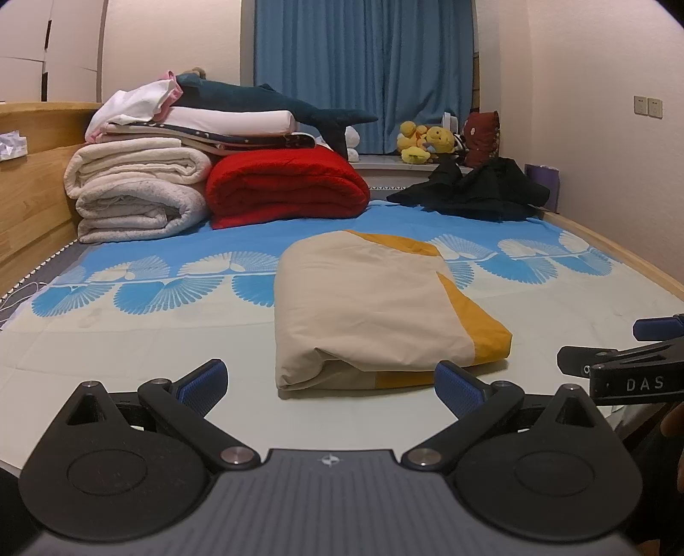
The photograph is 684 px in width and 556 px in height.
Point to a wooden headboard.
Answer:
(30, 188)

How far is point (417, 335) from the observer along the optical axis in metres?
0.406

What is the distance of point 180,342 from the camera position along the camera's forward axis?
0.487m

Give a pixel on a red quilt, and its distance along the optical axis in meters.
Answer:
(287, 188), 1.045 meters

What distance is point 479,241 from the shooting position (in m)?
0.928

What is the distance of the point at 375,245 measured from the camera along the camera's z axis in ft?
2.038

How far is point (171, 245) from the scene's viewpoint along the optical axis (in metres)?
0.920

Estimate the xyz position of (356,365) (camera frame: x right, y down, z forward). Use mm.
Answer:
(28, 95, 375)

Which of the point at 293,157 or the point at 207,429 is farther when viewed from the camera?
the point at 293,157

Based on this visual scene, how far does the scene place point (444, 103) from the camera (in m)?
2.101

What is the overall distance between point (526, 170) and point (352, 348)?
170.1cm

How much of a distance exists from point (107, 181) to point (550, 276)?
57.16 inches

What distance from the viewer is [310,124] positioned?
1184 millimetres

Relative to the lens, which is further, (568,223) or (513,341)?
(568,223)

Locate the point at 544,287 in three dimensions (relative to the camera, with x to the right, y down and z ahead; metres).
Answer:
(0.508, 0.004, 0.643)

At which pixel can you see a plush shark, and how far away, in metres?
(274, 103), 1.105 metres

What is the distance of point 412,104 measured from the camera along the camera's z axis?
2.119 meters

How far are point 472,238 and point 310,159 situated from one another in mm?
599

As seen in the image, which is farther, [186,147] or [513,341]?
[186,147]

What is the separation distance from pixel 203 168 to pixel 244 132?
198mm

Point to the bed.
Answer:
(128, 342)

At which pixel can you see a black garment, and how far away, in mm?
(475, 193), 1223 mm
